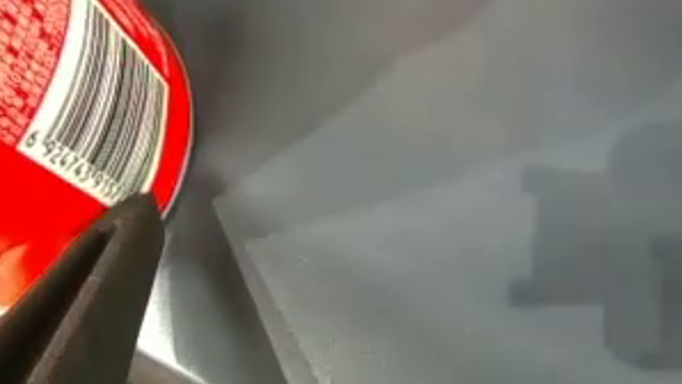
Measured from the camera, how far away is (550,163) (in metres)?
0.139

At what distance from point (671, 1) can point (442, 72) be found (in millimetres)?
47

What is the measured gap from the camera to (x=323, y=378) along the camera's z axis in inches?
5.26

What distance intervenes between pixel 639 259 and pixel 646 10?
0.051 m

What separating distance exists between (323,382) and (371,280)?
0.067 feet

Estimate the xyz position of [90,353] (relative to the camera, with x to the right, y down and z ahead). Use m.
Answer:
(-0.032, 0.021, 0.097)

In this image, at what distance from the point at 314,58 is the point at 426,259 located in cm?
4.6

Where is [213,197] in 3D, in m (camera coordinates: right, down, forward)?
(-0.023, 0.001, 0.145)

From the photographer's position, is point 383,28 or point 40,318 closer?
point 40,318

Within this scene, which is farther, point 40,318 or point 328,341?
point 328,341

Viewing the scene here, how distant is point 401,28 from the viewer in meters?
0.151

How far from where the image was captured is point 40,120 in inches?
4.41

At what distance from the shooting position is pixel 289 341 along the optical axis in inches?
5.36

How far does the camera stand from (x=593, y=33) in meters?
0.147

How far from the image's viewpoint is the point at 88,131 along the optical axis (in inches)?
4.75

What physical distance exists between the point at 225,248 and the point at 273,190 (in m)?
0.014

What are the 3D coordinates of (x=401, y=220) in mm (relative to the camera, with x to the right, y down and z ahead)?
(12, 5, 138)

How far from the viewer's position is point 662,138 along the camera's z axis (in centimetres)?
13.8

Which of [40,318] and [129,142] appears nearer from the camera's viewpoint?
[40,318]

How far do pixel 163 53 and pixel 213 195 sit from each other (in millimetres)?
27

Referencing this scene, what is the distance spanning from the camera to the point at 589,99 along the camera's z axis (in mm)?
142
